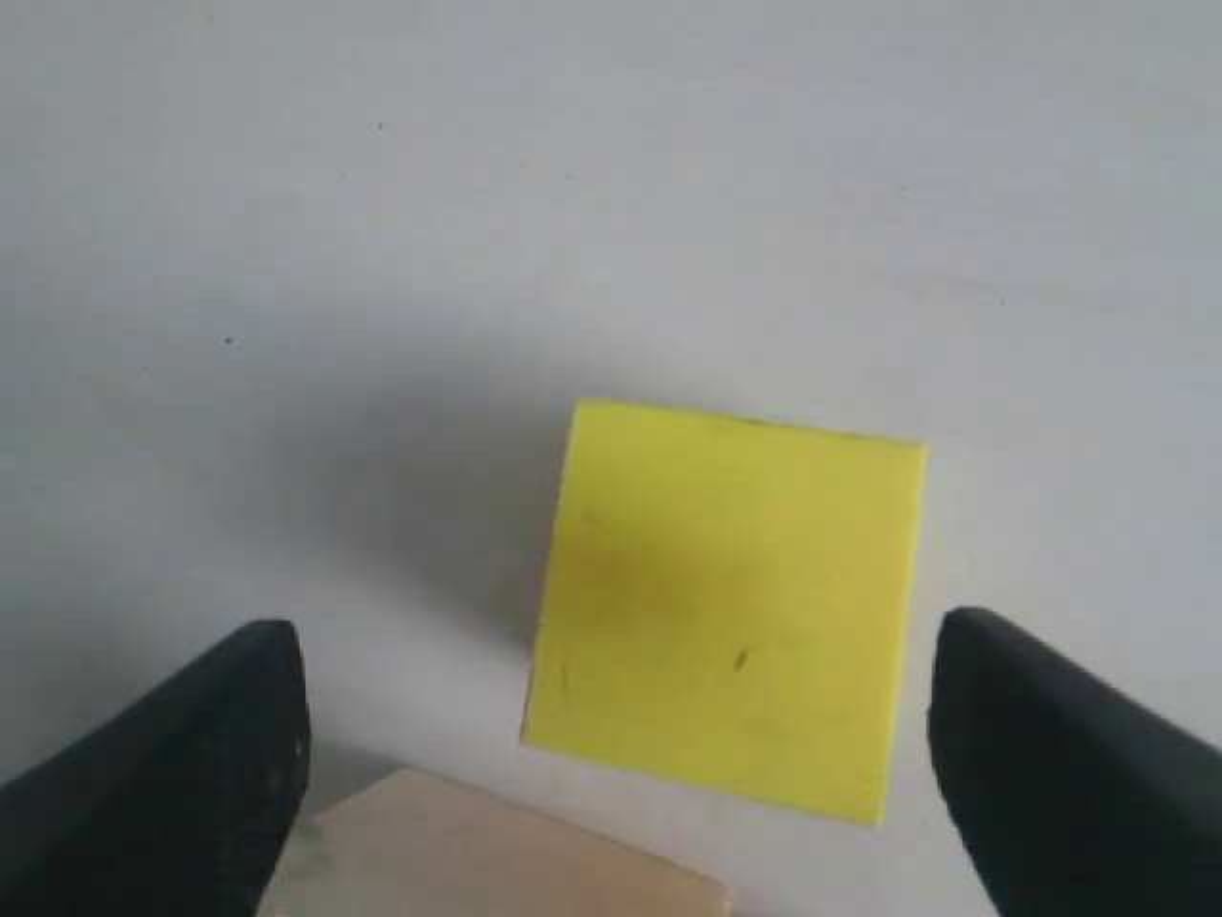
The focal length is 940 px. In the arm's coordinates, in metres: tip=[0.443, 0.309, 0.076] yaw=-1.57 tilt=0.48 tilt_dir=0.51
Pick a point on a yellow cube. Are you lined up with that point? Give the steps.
Yellow cube: pixel (718, 648)
Spot straight below the gripper: (667, 638)
Error right in the picture ≈ 0.009 m
Error up in the picture ≈ -0.001 m
Picture right, in the arm's axes = (cos(yaw), sin(yaw)) = (cos(-1.57), sin(-1.57)) = (0.001, -1.000)
Picture up, in the arm's axes = (-sin(yaw), cos(yaw)) = (1.000, 0.001)
Move = error right · picture right + error up · picture up = 0.009 · (0.001, -1.000) + (-0.001) · (1.000, 0.001) = (-0.001, -0.009) m
Goal = tip + move = (0.443, 0.309) + (-0.001, -0.009) = (0.442, 0.300) m
Distance to move = √((-0.001)² + (-0.009)²) = 0.009 m
Lined up (within 0.02 m)? 0.009 < 0.02, so yes
